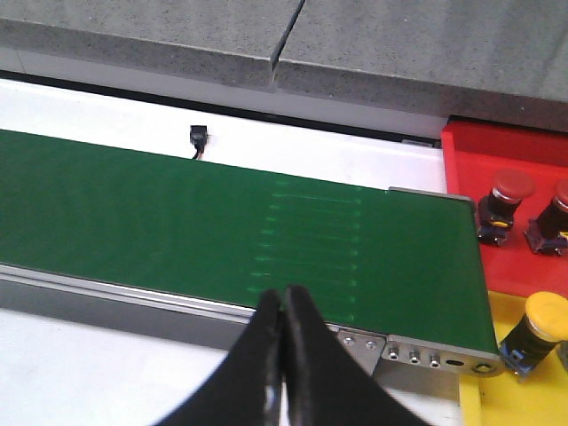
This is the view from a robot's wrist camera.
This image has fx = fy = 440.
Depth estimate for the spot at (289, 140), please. 56.4 cm.
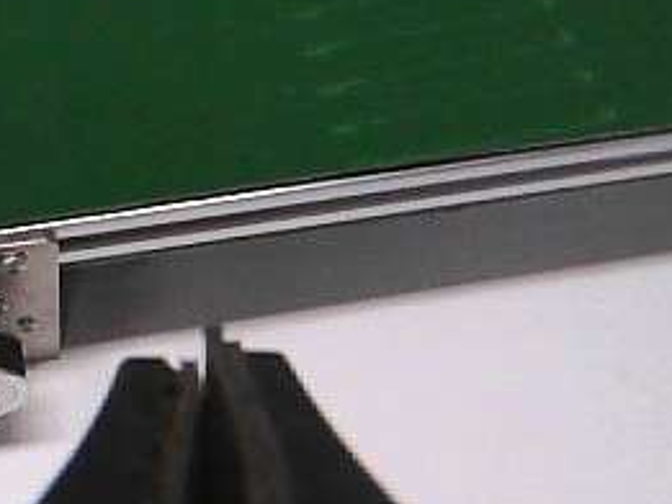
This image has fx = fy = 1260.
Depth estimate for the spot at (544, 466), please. 38.7 cm.
